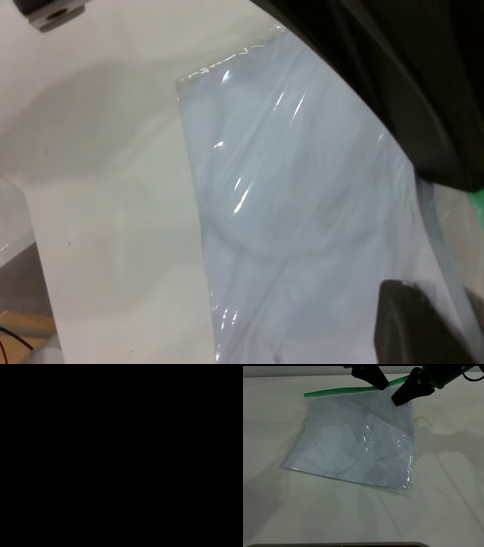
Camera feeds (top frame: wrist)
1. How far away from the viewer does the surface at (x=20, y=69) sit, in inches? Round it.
It's 20 inches away.
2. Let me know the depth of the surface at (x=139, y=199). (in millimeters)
Maybe 371 millimeters.
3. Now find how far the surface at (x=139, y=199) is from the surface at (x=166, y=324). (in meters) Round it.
My estimate is 0.10 meters.
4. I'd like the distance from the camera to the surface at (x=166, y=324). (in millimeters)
322 millimeters or so.
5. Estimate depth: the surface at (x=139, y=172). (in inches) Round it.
Roughly 15 inches.
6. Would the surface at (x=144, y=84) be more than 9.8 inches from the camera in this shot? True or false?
True.
